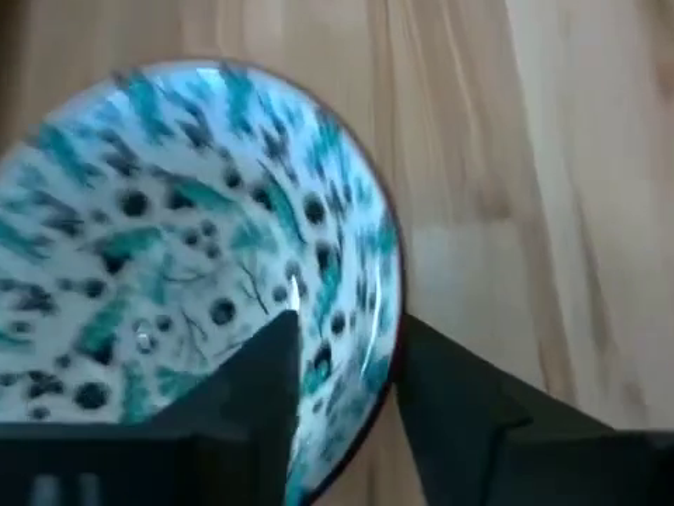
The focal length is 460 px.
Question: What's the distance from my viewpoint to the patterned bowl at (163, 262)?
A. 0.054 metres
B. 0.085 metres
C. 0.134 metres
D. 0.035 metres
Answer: C.

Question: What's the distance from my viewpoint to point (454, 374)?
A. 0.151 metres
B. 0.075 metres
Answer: B.

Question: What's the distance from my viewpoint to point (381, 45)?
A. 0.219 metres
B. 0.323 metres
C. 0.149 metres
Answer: C.

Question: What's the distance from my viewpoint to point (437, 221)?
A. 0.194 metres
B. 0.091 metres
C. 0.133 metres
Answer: C.

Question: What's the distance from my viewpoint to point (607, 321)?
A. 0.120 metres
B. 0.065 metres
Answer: A.

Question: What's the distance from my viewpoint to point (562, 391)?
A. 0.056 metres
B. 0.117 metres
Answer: B.

